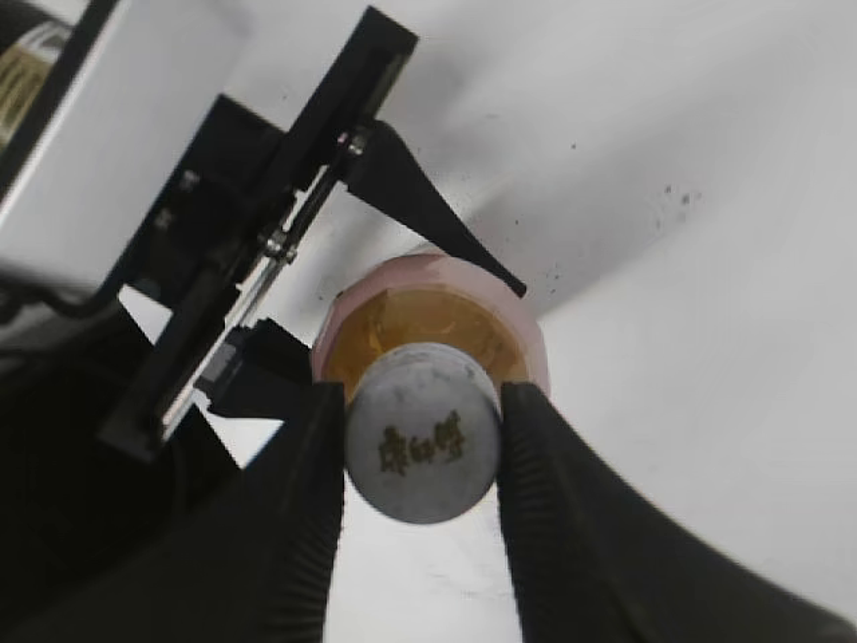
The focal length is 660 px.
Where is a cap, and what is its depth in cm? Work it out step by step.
Pixel: (421, 445)
Opposite edges: (422, 343), (422, 524)
Size in the image = 524 − 343 = 181 px
Actual size ≈ 3.0 cm
Depth = focal length × actual size ÷ size in the image = 660 × 3.0 ÷ 181 = 10.9 cm
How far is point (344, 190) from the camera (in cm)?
32.7
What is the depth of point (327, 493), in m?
0.098
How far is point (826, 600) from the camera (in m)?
0.333
